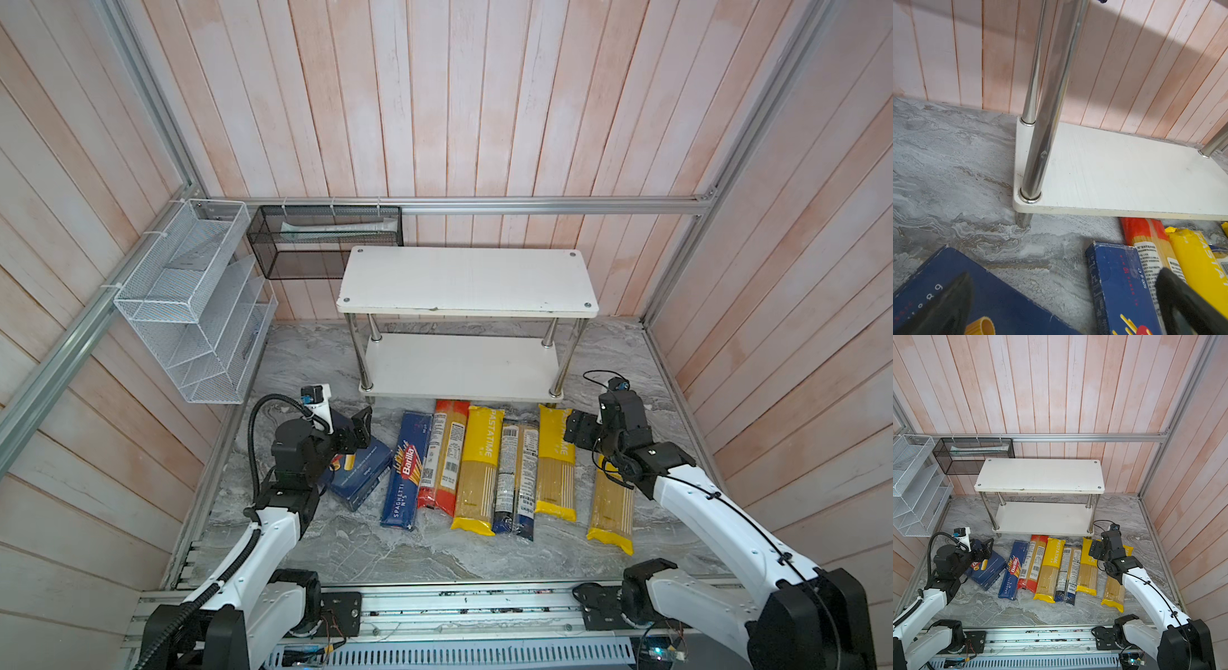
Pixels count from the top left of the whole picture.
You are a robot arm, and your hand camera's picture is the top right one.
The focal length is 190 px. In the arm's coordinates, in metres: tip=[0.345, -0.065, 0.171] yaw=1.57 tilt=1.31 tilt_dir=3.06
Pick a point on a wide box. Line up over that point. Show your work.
Wide box: at (1001, 301)
Where the gripper would land: (1033, 325)
Offset right in the picture: about -0.029 m
Offset up in the picture: about 0.014 m
Picture right, in the arm's axes = (cos(yaw), sin(yaw)) = (cos(1.57), sin(1.57)) = (0.001, 1.000)
Picture up, in the arm's axes = (-sin(yaw), cos(yaw)) = (-1.000, 0.001)
Move = offset right * picture right + offset up * picture up = -0.029 * (0.001, 1.000) + 0.014 * (-1.000, 0.001) = (-0.014, -0.029) m
New position = tip + move = (0.345, -0.065) + (-0.014, -0.029) = (0.331, -0.094) m
Length of the move = sqrt((-0.014)^2 + (-0.029)^2) = 0.032 m
Lined up already (within 0.02 m)? 0.032 >= 0.02, so no
